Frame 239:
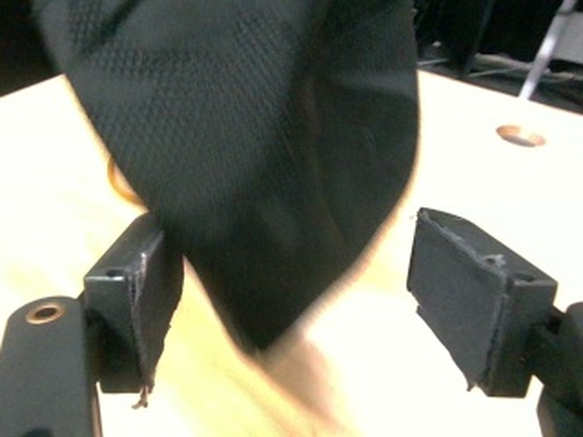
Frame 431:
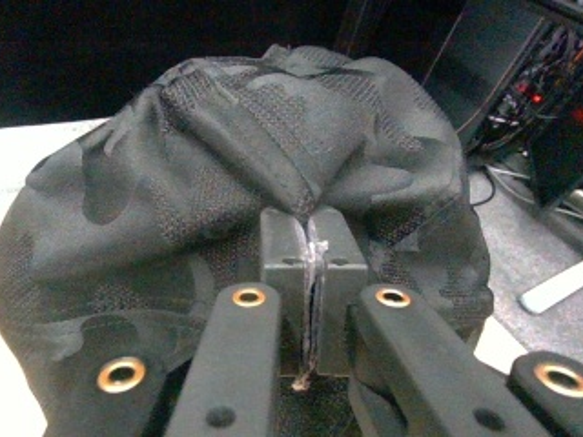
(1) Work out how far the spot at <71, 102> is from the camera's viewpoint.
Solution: Roughly 0.957m.
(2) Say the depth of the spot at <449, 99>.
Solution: Roughly 1.407m.
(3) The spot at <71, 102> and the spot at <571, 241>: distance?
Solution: Roughly 1.861m.
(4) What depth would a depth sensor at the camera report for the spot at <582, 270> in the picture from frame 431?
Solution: Roughly 1.507m.
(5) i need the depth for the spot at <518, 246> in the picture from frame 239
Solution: Roughly 0.328m.
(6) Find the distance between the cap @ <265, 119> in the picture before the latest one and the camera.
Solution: Roughly 0.101m.
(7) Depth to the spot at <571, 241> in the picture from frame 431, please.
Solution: Roughly 1.676m.
